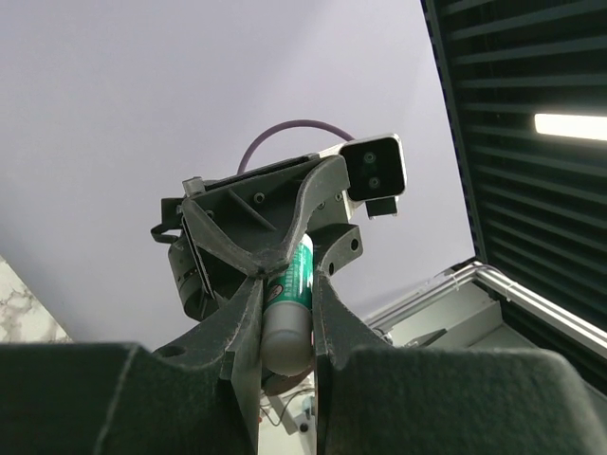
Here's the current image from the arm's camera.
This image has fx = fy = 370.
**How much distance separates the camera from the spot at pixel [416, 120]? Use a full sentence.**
The camera is separated from the spot at pixel [416, 120] by 83 cm.

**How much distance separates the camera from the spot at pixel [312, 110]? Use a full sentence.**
The camera is separated from the spot at pixel [312, 110] by 77 cm.

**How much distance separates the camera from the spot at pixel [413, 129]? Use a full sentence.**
The camera is separated from the spot at pixel [413, 129] by 83 cm.

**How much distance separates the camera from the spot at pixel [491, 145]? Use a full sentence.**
The camera is separated from the spot at pixel [491, 145] by 257 cm.

